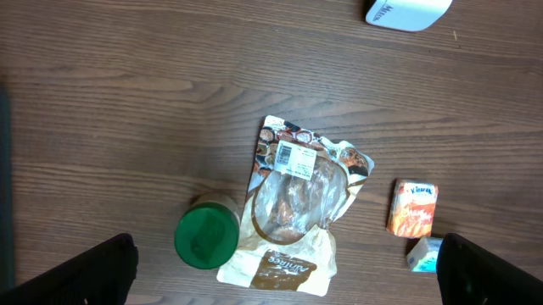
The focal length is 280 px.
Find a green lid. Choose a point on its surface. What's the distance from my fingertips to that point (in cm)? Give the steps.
Where the fingertips would meet: pixel (270, 250), depth ≈ 9.5 cm
Green lid: pixel (208, 227), depth ≈ 28.1 cm
Forward = object depth − fingertip depth = 28.1 − 9.5 = 18.6 cm
Right of the fingertips ≈ -6.5 cm
Down from the fingertips ≈ 4.2 cm
Straight-line distance = √(forward² + right² + down²) = √(18.6² + (-6.5)² + 4.2²) = 20.1 cm
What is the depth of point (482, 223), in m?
0.407
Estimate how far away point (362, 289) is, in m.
0.391
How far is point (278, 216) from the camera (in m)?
0.351
